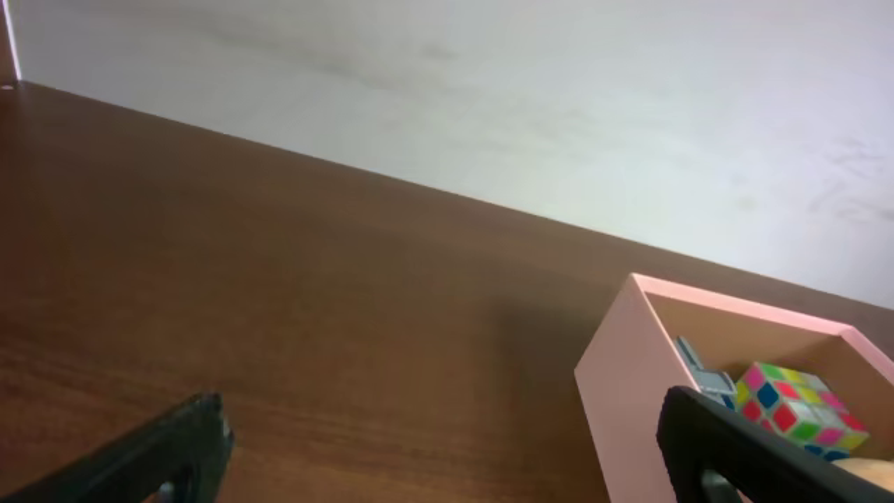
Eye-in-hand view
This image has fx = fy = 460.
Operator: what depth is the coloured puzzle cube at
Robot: About 32 centimeters.
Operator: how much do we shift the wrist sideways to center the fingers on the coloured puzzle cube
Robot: 24 centimeters to the right or so.
